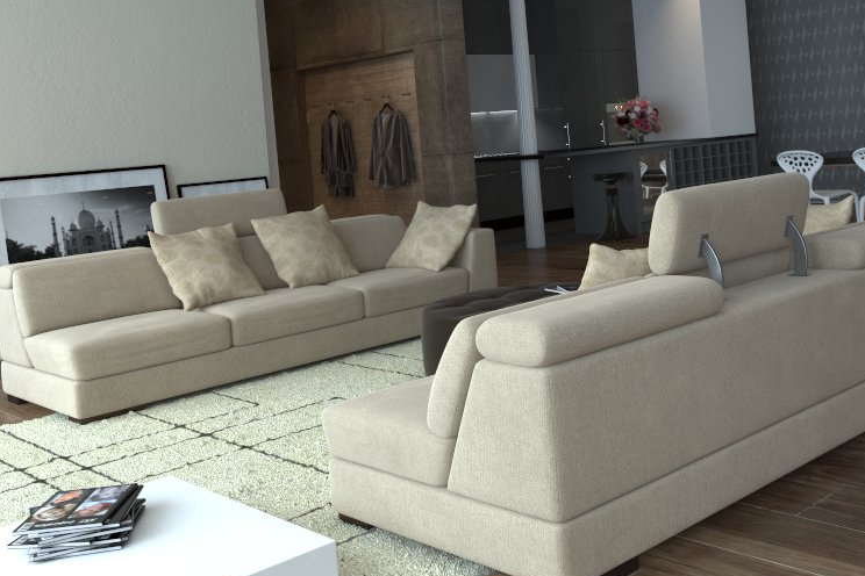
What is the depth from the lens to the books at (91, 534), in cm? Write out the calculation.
Edge pixels: (23, 544), (143, 507)
Actual span across the view ≈ 33.3 cm
Span in the image = √((143 − 23)² + (544 − 507)²) = 126 px
Focal length ≈ 1030 px
Depth = focal length × actual span ÷ span in the image = 1030 × 33.3 ÷ 126 = 272.2 cm
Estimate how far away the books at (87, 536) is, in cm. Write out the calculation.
Edge pixels: (28, 559), (139, 517)
Actual span across the view ≈ 31.6 cm
Span in the image = √((139 − 28)² + (559 − 517)²) = 119 px
Depth = focal length × actual span ÷ span in the image = 1030 × 31.6 ÷ 119 = 273.5 cm
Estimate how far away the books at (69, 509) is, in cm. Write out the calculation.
Edge pixels: (14, 533), (140, 486)
Actual span across the view ≈ 35.9 cm
Span in the image = √((140 − 14)² + (533 − 486)²) = 134 px
Depth = focal length × actual span ÷ span in the image = 1030 × 35.9 ÷ 134 = 275.9 cm
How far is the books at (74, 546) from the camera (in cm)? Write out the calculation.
Edge pixels: (28, 553), (128, 536)
Actual span across the view ≈ 26.8 cm
Span in the image = √((128 − 28)² + (553 − 536)²) = 101 px
Depth = focal length × actual span ÷ span in the image = 1030 × 26.8 ÷ 101 = 273.3 cm
